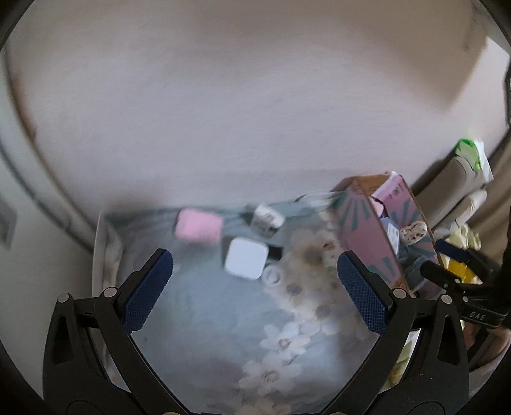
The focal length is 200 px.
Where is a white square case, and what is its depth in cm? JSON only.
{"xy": [245, 259], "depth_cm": 31.8}
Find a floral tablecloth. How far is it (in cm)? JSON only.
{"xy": [287, 335], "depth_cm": 28.7}
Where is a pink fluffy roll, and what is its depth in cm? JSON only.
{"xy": [199, 227], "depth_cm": 32.5}
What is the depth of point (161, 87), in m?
0.158
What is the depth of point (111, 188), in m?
0.251
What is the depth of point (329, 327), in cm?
30.3
